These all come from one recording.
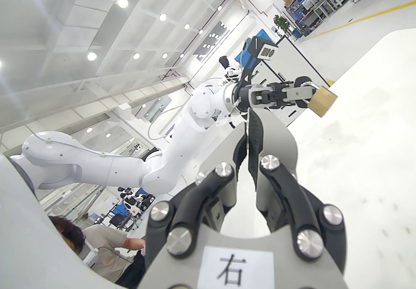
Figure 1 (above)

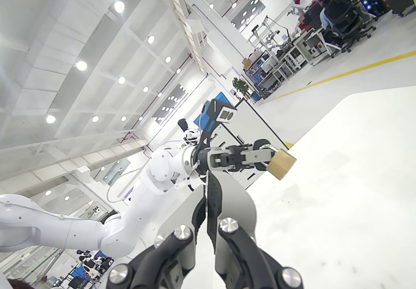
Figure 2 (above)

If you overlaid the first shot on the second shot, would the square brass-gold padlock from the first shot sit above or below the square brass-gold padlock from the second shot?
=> above
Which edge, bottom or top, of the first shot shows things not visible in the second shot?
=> bottom
